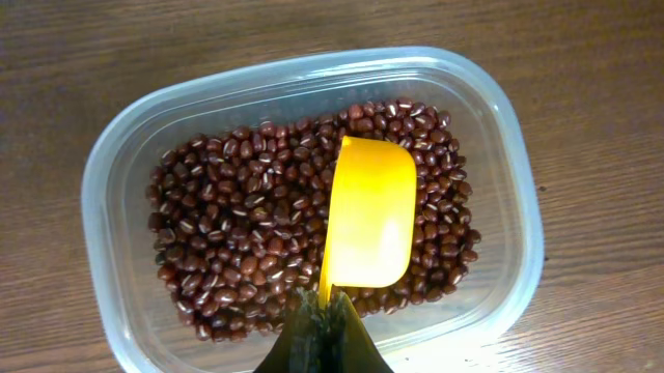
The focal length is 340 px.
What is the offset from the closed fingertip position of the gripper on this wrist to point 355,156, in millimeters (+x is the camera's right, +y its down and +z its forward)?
(9, -45, 19)

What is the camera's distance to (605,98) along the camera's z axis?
8.49 inches

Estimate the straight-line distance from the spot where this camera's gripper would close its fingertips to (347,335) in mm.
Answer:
28

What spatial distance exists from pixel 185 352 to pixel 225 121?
0.093m

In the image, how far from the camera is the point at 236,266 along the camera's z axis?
13.7cm

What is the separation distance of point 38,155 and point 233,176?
0.125 metres

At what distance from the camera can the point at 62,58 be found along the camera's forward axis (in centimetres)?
18.6

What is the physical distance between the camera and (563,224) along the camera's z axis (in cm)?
20.8

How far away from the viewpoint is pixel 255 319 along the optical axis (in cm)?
14.2

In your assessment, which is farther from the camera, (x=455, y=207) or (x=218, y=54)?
(x=218, y=54)

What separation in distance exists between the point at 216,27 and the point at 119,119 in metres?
0.106

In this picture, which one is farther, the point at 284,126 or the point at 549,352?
the point at 549,352

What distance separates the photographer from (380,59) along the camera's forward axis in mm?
127

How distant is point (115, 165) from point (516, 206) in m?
0.149

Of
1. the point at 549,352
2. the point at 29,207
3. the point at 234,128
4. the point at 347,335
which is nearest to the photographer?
the point at 347,335

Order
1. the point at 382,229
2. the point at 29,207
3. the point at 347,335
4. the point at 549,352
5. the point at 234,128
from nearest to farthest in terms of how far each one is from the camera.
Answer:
the point at 347,335
the point at 382,229
the point at 234,128
the point at 29,207
the point at 549,352

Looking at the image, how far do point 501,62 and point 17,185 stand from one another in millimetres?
288

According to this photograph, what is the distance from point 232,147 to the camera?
14.0 centimetres

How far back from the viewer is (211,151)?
0.140 m

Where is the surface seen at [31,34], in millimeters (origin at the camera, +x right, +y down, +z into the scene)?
(-165, -84, 185)

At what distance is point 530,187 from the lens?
5.07 inches

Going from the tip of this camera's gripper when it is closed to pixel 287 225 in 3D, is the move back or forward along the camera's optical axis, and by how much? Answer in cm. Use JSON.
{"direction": "forward", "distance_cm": 4.4}

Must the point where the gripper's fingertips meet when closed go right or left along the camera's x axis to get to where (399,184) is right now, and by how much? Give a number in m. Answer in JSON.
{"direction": "right", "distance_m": 0.024}

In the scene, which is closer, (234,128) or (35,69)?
(234,128)

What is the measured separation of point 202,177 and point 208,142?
15 mm

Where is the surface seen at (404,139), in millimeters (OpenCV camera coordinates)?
(33, -21, 149)

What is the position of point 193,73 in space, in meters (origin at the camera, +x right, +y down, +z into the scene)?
(-0.078, -0.065, 0.192)
